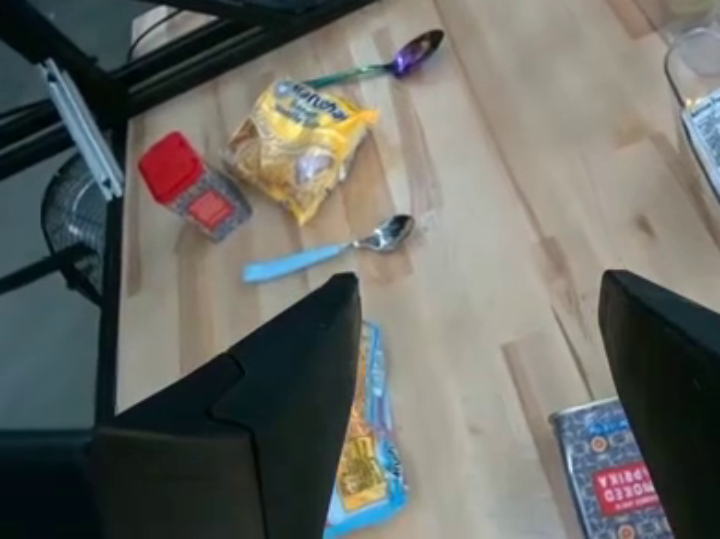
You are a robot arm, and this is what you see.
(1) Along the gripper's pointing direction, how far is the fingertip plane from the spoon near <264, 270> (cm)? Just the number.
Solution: 35.5
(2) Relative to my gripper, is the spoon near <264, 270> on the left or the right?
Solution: left
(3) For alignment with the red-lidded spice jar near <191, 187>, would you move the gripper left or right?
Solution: left
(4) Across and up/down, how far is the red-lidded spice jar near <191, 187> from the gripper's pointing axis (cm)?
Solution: 21.1 to the left, then 10.4 down
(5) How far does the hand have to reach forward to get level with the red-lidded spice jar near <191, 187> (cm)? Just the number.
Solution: 36.8
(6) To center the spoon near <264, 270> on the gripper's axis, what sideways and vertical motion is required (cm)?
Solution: 15.4 to the left, then 17.3 down
